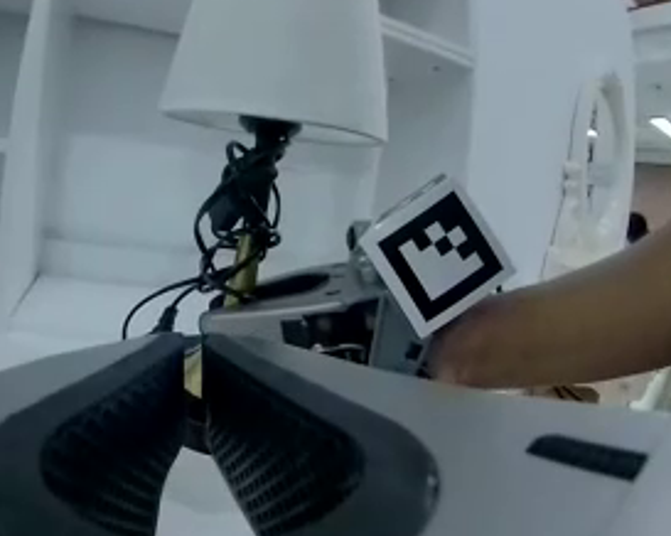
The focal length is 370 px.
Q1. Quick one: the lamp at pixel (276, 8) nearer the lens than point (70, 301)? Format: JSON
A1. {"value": true}

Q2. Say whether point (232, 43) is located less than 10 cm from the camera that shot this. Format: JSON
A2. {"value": false}

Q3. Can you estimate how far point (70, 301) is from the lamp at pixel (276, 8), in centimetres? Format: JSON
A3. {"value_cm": 53.4}

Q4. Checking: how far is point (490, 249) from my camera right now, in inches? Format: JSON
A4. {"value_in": 8.5}

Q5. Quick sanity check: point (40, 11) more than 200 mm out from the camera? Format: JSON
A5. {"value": true}

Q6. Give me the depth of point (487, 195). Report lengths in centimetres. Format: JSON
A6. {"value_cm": 99.8}

